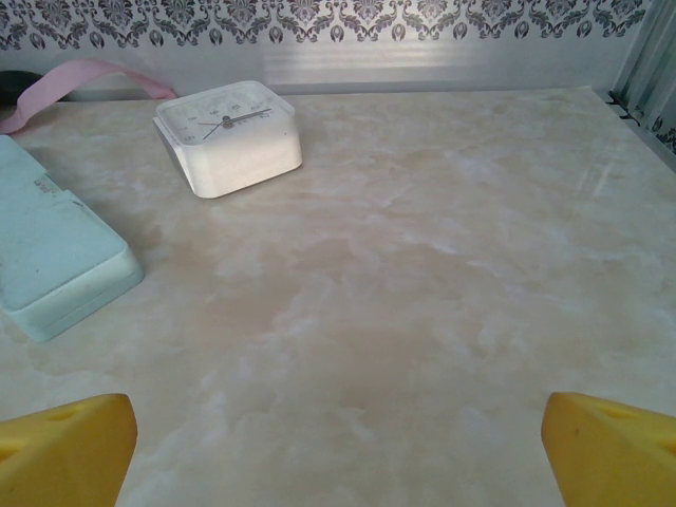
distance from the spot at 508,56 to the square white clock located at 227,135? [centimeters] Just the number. 30.1
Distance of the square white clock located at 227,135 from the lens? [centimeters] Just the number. 28.4
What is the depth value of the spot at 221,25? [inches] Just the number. 15.6
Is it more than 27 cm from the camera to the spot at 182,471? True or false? False
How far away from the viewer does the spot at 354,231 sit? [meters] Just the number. 0.265
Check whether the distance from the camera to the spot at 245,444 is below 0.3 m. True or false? True
